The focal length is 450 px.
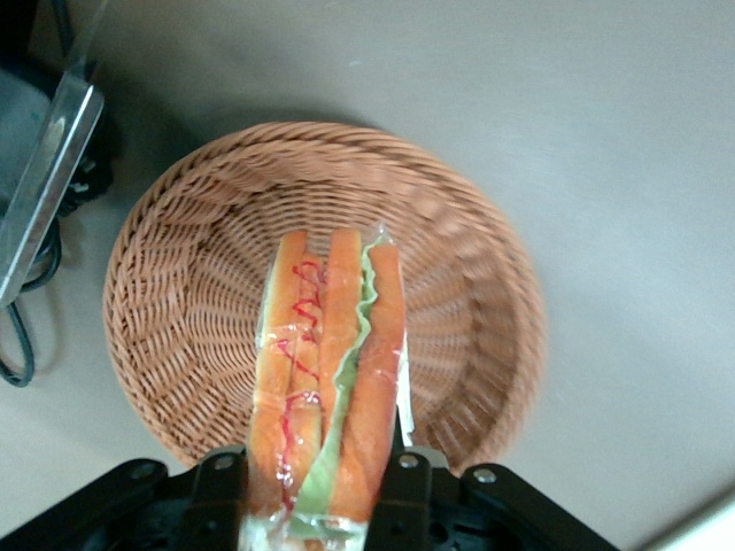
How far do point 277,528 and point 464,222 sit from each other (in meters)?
0.198

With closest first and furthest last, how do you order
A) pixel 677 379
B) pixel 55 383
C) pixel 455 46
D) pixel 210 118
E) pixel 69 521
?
pixel 69 521 → pixel 455 46 → pixel 210 118 → pixel 677 379 → pixel 55 383

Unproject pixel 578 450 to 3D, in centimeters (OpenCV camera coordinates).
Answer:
(17.5, 14.3, 37.4)

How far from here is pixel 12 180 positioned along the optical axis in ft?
0.830

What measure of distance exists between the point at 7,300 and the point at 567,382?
0.392 metres

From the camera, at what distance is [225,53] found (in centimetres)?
28.6

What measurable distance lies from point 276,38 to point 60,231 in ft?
0.719

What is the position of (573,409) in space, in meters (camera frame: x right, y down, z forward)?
(0.165, 0.104, 0.360)

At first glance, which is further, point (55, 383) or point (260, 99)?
point (55, 383)

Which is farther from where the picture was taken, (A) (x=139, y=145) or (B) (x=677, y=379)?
(B) (x=677, y=379)

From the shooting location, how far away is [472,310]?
0.319 m

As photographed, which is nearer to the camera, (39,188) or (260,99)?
(39,188)

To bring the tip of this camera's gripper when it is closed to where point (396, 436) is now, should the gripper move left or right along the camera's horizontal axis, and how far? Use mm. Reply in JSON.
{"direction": "right", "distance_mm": 20}

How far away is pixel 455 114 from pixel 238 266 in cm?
18.3

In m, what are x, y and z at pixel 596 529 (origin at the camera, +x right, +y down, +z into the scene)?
(0.206, 0.227, 0.404)

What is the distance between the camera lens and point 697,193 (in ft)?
0.969

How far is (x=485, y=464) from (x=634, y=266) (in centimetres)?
26.4

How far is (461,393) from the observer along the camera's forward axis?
33.6 cm

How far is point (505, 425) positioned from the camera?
302mm

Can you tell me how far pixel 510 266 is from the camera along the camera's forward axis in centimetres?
26.1

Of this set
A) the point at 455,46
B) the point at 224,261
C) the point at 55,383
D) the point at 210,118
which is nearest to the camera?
the point at 455,46

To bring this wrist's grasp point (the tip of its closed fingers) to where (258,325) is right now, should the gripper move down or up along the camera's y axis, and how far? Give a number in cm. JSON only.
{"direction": "up", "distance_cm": 3.7}

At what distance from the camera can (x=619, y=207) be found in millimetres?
302

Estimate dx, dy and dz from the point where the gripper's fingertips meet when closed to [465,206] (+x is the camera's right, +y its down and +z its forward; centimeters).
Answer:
(6.6, -9.5, 8.8)

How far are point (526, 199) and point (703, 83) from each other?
0.400 feet

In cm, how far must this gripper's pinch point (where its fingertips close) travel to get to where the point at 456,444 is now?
19.2

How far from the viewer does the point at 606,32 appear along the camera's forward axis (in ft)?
0.875
